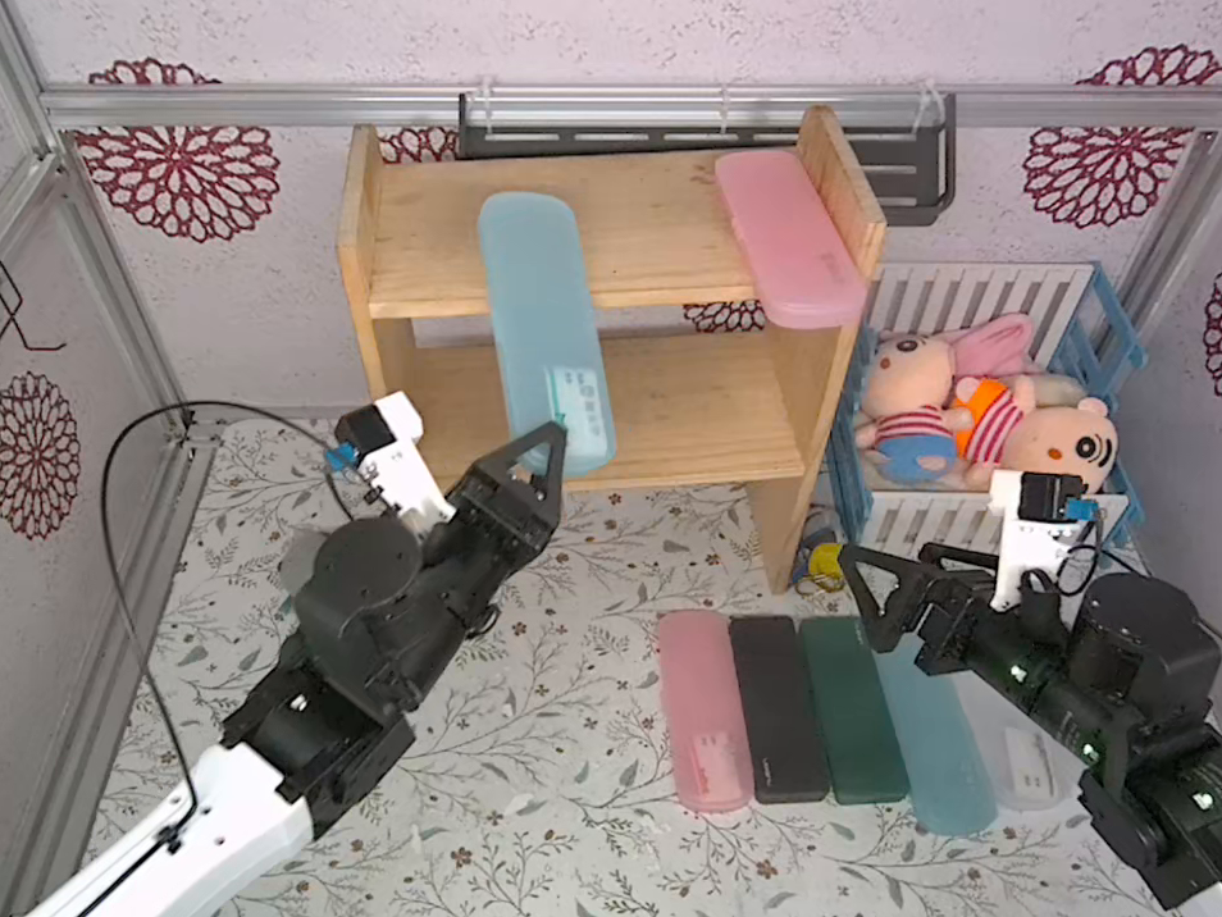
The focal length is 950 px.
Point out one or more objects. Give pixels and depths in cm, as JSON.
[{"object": "dark grey pencil case", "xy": [788, 751], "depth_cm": 93.2}, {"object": "pink rabbit plush doll", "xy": [912, 381], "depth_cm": 107.0}]
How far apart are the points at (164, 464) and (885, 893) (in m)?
1.00
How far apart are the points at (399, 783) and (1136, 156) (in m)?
1.02
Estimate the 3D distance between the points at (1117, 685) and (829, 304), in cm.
32.3
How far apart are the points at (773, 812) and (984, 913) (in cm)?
19.9
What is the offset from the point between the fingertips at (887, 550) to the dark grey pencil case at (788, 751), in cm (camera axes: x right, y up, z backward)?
-2.5, -20.8, -22.5
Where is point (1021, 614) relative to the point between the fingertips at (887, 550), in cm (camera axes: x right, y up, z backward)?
5.5, -3.6, 9.8
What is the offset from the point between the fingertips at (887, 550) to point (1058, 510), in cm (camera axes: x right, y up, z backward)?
6.9, 3.0, 11.7
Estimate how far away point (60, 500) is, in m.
1.03
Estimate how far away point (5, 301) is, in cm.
86.7
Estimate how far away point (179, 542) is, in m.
1.13
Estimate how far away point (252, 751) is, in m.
0.51
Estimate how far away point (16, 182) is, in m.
0.93
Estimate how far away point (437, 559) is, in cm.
58.2
